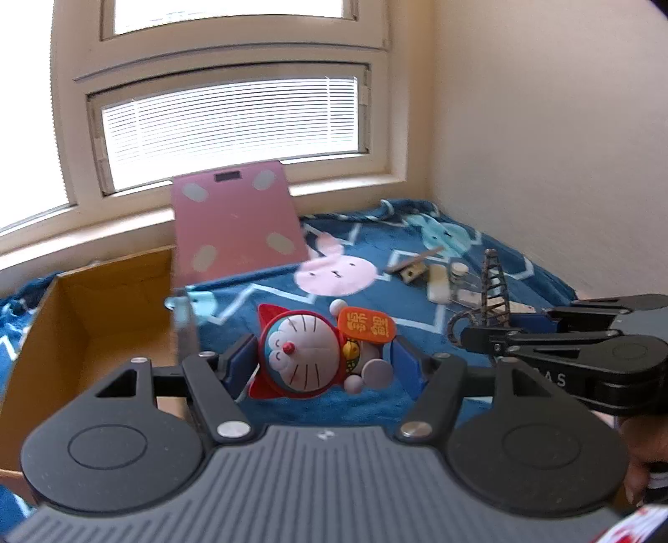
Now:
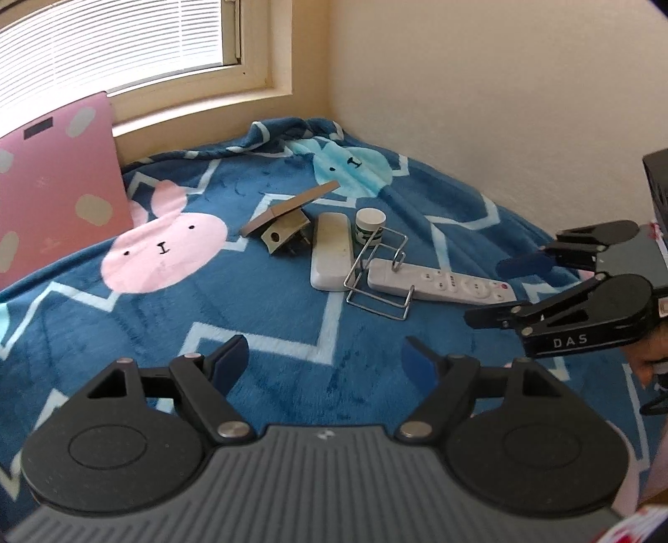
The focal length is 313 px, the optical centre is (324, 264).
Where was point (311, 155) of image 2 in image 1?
[420, 227]
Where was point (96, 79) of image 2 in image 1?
[267, 147]
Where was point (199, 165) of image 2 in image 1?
[347, 225]
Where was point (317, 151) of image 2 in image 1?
[424, 224]
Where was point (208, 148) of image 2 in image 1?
[352, 214]
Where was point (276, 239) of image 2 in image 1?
[410, 275]
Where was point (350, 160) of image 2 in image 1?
[445, 232]
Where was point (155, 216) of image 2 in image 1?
[324, 254]
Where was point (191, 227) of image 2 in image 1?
[351, 264]
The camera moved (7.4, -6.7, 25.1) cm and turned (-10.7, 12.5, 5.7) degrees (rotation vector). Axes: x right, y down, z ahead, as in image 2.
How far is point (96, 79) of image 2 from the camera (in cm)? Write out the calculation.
In image 1: (267, 147)
Lens distortion: too large to triangulate
Depth by eye: about 35.8 cm
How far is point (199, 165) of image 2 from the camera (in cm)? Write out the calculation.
In image 1: (347, 225)
Lens distortion: too large to triangulate
Depth by eye: about 43.0 cm
